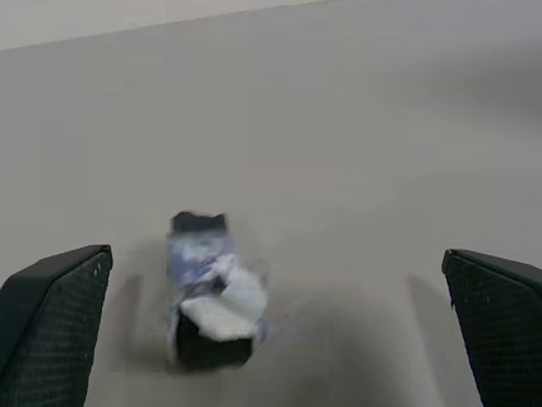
Would you say point [403, 315] sits under 300 millimetres away from the camera? True or false? Answer: true
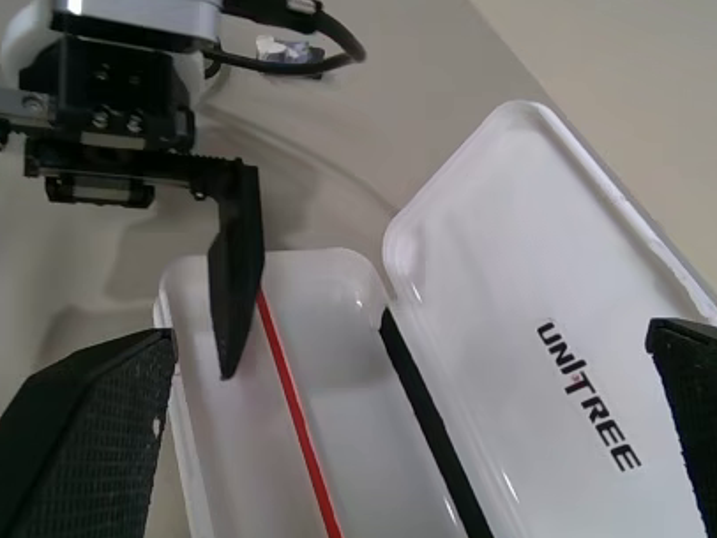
Would you say point [608, 401] sits under 300 millimetres away from the camera? True or false? Answer: true
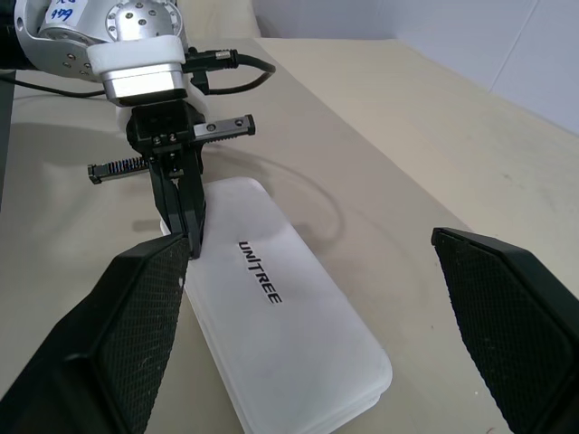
Would you say point [498, 137] sits under 770 millimetres away from the camera? True or false? Answer: true
